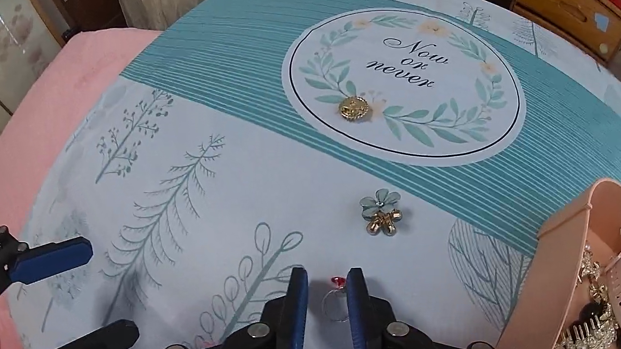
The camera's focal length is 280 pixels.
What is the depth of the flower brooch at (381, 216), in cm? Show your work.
Real span ≈ 2.3 cm
Edges: (379, 189), (383, 232)
Apparent span = √((383 - 379)² + (232 - 189)²) = 43 px
Depth = focal length · real span / apparent span = 280 · 2.3 / 43 = 15.0 cm
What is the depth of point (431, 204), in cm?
14.1
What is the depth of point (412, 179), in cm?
14.7
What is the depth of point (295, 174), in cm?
15.6
